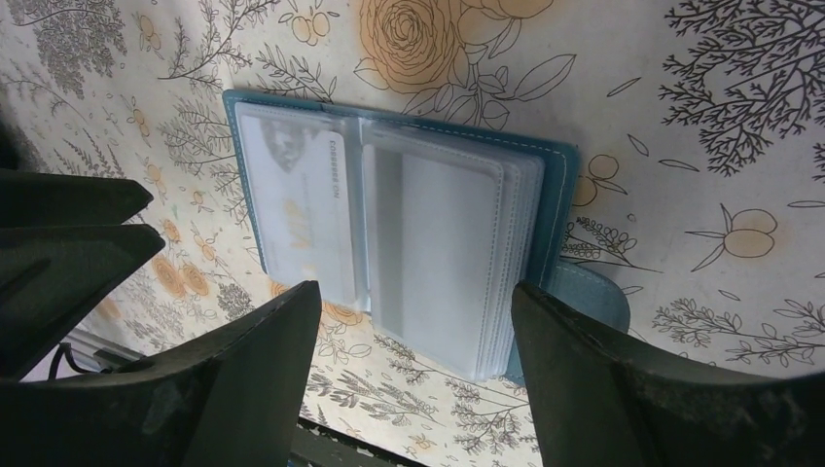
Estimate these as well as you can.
In the direction the gripper is pointing, how far off is the pale VIP credit card? Use a full sentence. Answer: In the gripper's forward direction, the gap from the tips to the pale VIP credit card measures 5.9 centimetres.
